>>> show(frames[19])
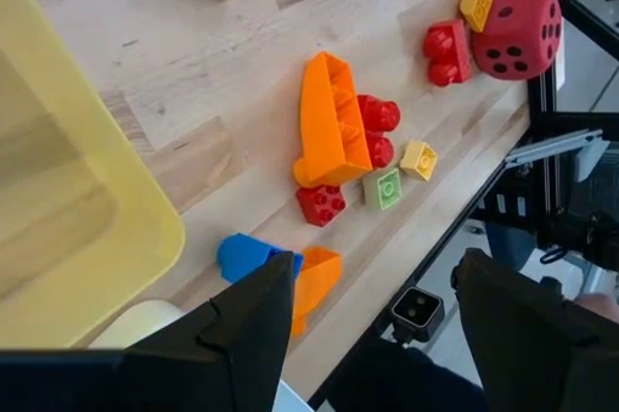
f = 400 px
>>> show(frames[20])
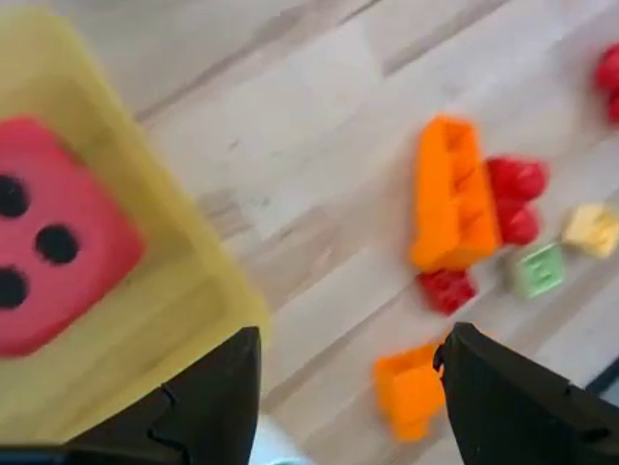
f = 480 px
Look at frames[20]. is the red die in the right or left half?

Left

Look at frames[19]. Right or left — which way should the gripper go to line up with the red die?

Right

